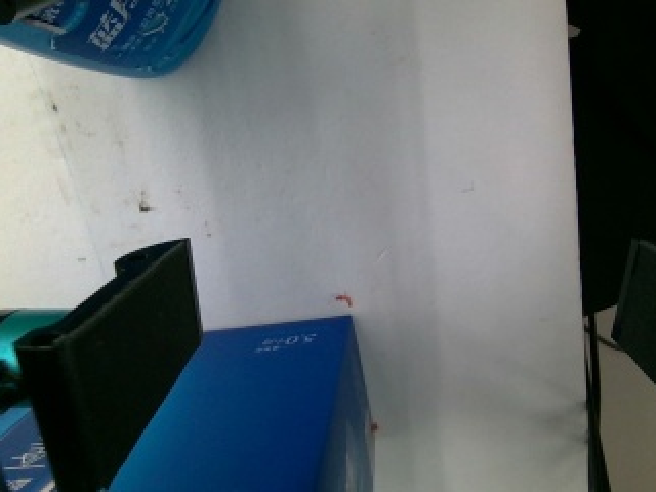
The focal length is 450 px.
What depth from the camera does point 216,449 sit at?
182 millimetres

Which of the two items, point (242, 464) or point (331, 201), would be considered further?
point (331, 201)

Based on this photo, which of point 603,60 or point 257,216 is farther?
point 603,60

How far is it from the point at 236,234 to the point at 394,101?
12.3 centimetres

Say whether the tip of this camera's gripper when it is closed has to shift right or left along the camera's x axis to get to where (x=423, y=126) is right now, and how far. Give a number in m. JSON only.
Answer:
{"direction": "right", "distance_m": 0.034}

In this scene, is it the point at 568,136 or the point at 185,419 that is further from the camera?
the point at 568,136

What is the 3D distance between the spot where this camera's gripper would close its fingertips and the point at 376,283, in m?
0.164

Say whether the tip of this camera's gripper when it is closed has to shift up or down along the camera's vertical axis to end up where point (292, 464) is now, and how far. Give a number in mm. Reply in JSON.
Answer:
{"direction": "down", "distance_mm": 73}

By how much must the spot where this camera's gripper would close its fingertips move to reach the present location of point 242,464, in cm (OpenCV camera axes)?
(-5.1, 7.5, 5.8)

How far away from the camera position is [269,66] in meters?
0.250

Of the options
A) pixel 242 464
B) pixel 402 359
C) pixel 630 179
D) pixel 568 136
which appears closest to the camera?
pixel 242 464

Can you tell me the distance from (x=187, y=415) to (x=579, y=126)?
0.316 meters

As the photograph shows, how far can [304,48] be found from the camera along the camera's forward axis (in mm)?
244

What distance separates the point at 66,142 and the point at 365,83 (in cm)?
18.1

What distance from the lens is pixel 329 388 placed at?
20.8cm

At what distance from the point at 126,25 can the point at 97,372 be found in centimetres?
17.3

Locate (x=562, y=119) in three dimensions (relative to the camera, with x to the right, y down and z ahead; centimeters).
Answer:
(13.0, -7.0, 23.5)

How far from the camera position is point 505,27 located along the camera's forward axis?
227 mm

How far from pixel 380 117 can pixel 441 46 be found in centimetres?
5.0

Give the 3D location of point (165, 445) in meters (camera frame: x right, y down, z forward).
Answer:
(-0.068, 0.084, 0.192)

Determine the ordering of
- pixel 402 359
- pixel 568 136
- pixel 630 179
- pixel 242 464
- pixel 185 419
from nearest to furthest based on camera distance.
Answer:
pixel 242 464, pixel 185 419, pixel 568 136, pixel 402 359, pixel 630 179

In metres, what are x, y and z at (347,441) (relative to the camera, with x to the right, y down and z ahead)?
(0.009, 0.091, 0.207)

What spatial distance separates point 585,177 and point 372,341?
202 millimetres

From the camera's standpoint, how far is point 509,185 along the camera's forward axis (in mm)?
248

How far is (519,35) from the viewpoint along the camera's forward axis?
22.7 centimetres

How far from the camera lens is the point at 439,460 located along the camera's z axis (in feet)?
0.992

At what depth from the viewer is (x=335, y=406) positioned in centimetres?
19.5
